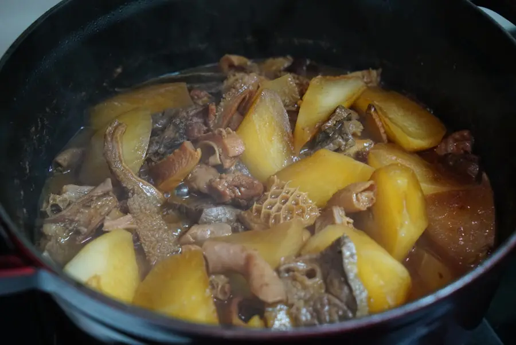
From where this photo was taken, how far away is the point at (477, 15)?
Answer:
roughly 0.394 m
The yellow radish chunk near (415, 165) is how far from the camera?
Answer:
roughly 0.393 m
Tell me the distance from the viewpoint to the dark meat chunk near (140, 200).
Answer:
roughly 0.377 m
depth of the point at (118, 264)
Answer:
roughly 0.343 m
how far apart the yellow radish chunk near (415, 165) and the dark meat chunk near (140, 200)
Answer:
roughly 0.135 m
Please give distance of the stew in pot near (265, 196) from the point at (477, 15).
Answer:
roughly 0.139 m
Taking depth into account, what's the distance between the point at (118, 264) and the point at (474, 144)?
Answer:
roughly 0.197 m
